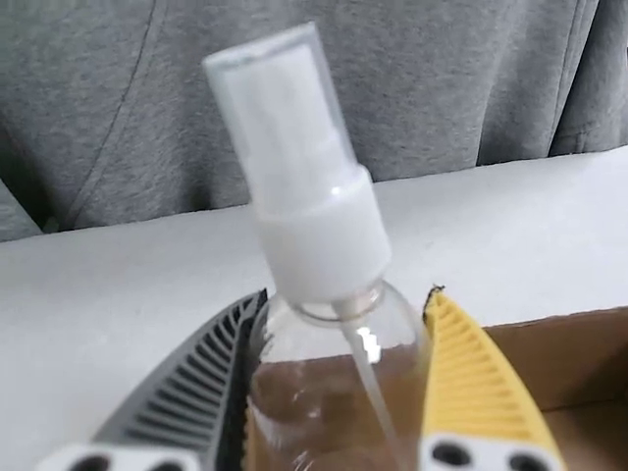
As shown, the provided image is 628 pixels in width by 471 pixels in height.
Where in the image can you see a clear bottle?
(334, 393)

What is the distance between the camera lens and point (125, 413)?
83 mm

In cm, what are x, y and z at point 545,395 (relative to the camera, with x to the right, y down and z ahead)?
(9.3, 6.5, 18.1)

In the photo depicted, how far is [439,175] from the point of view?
1.117 feet

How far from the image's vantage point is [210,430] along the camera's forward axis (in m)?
0.083

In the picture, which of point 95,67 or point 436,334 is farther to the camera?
point 95,67

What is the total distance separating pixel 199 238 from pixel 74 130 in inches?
3.65

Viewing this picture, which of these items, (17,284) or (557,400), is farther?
(17,284)

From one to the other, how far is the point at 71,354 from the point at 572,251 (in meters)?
0.277

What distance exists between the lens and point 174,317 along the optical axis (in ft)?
0.744

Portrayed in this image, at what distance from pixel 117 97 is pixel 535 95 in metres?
0.269

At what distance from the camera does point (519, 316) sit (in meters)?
0.224

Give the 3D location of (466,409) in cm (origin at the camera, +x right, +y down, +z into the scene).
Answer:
(2.9, 3.3, 8.6)

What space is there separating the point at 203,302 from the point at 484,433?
17.9 centimetres

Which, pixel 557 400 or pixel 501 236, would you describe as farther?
pixel 501 236

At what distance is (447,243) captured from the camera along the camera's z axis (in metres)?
0.271

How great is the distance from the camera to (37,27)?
0.219 meters

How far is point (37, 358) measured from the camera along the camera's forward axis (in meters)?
0.208
